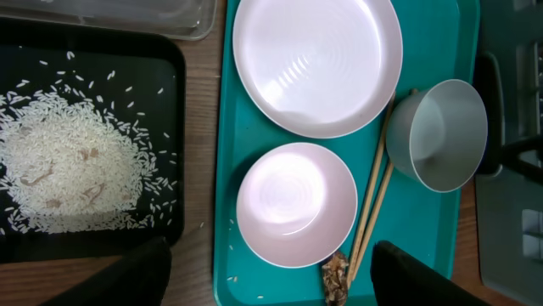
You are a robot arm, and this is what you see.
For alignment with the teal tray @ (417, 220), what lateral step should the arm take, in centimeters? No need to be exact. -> Right 19 cm
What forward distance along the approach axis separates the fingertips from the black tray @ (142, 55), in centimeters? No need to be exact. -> 20 cm
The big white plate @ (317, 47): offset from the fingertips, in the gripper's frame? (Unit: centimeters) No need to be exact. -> Right 5 cm, up 4 cm and forward 24 cm
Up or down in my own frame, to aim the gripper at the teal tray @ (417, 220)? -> Down
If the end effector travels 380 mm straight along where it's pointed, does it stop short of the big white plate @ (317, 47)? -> No
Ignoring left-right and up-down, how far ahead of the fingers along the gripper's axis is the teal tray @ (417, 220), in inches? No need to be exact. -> 8 in
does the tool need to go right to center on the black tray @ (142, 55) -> No
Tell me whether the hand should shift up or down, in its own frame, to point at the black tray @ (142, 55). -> Up
